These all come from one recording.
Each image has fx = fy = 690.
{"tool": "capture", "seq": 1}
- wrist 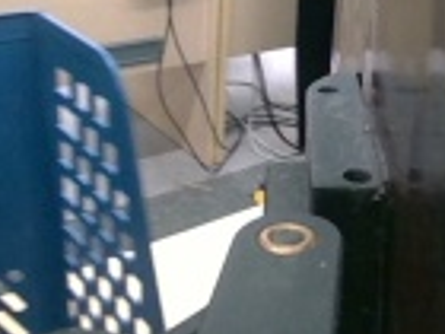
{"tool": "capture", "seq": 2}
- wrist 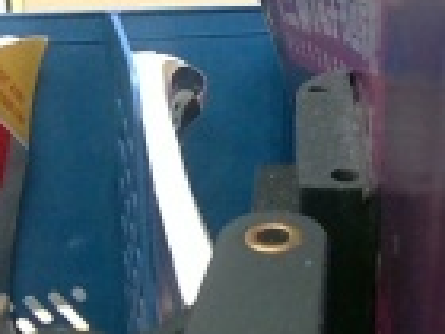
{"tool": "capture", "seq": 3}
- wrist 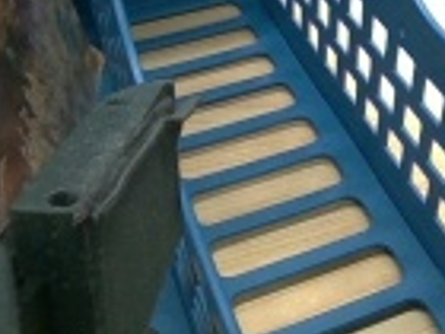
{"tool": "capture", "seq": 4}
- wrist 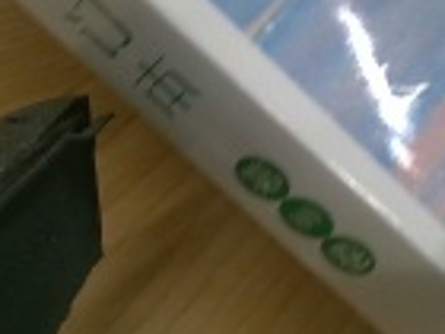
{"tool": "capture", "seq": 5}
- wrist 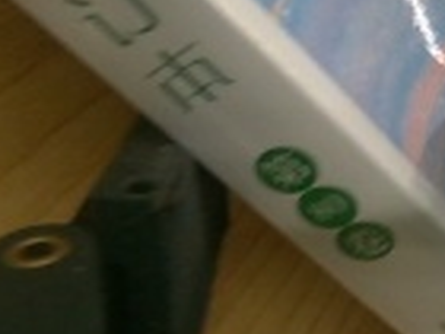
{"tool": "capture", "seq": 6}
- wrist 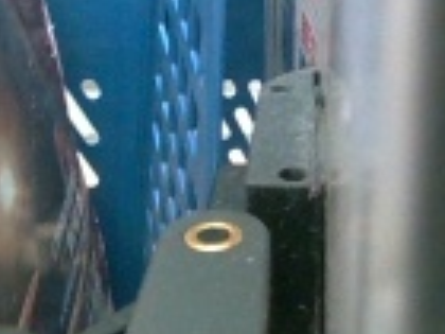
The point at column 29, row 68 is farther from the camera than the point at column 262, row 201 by 9.6 cm.
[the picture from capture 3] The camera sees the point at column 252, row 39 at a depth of 32.7 cm.
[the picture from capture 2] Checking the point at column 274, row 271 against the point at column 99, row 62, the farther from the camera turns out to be the point at column 99, row 62.
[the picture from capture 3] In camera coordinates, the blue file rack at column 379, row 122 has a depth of 23.9 cm.
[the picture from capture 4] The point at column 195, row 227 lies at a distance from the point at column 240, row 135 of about 7.5 cm.
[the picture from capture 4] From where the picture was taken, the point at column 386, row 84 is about 7.9 cm away.
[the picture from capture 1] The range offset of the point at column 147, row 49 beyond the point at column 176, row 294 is 113.6 cm.
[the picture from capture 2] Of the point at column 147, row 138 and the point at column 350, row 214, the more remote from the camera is the point at column 147, row 138.
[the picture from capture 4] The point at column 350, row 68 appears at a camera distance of 7.8 cm.
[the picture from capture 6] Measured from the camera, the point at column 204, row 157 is 15.9 cm away.
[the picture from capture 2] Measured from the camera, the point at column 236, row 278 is 7.1 cm away.
